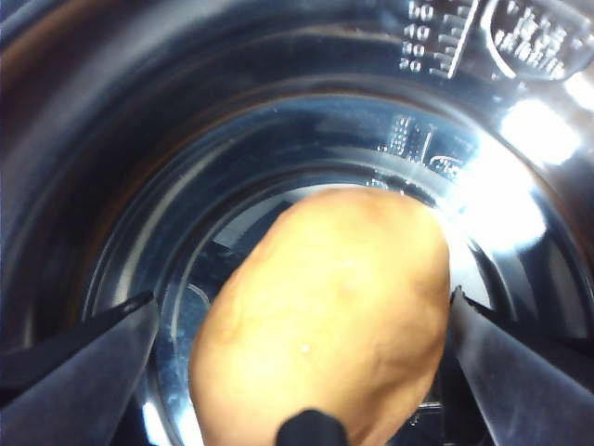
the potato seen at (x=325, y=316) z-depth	0.09 m.
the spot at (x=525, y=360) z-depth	0.10 m.
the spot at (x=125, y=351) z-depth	0.11 m.
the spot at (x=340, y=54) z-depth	0.13 m.
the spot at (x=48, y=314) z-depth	0.14 m.
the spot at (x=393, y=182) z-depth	0.17 m.
